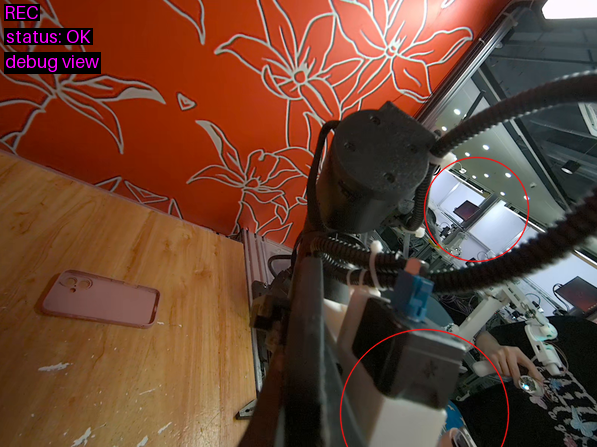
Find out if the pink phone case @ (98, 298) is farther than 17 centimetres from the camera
Yep
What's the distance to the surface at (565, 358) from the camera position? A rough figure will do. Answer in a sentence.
The camera depth at the surface at (565, 358) is 77 centimetres.
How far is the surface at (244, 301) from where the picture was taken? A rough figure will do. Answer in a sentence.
The surface at (244, 301) appears at a camera distance of 60 centimetres.
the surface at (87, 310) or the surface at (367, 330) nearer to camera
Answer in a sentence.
Between the surface at (367, 330) and the surface at (87, 310), the nearer to the camera turns out to be the surface at (367, 330).
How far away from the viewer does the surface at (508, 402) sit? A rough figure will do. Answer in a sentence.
The surface at (508, 402) sits 83 centimetres from the camera.
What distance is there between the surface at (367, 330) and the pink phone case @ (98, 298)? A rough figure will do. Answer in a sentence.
The pink phone case @ (98, 298) lies at a distance from the surface at (367, 330) of about 47 centimetres.
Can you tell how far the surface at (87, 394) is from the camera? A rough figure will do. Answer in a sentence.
The photo places the surface at (87, 394) at a depth of 32 centimetres.
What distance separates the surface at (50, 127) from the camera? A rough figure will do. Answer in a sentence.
Looking through the camera, the surface at (50, 127) is about 55 centimetres away.
